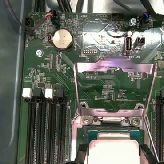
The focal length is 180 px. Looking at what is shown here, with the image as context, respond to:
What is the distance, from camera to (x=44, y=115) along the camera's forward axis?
177mm

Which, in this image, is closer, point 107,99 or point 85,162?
point 85,162

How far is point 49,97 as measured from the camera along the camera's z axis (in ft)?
0.534

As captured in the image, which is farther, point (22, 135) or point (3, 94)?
point (22, 135)

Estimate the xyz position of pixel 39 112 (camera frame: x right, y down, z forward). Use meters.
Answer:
(-0.041, 0.029, 0.177)

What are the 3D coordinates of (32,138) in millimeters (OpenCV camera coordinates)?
(-47, 54, 178)

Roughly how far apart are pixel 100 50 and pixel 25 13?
0.087 meters

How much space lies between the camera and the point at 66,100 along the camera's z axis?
0.178m

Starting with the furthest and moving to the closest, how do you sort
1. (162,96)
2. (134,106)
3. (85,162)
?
(134,106)
(162,96)
(85,162)

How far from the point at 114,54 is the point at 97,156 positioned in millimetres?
97

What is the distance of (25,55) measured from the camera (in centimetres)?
18.7

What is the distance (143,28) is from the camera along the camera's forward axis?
6.81 inches

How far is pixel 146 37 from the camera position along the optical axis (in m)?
0.172

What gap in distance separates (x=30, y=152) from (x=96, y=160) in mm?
71

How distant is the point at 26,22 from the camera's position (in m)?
0.179

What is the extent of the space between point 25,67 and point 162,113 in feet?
0.471

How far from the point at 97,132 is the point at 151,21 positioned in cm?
12.2

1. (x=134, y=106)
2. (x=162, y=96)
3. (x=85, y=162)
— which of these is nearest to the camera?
(x=85, y=162)

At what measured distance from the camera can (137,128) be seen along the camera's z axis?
0.152 metres

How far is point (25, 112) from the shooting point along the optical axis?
0.592 feet

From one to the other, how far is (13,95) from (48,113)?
3.7 centimetres

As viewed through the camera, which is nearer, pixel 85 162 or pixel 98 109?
pixel 85 162

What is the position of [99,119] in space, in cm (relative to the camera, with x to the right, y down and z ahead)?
(1.6, 3.5, 16.4)
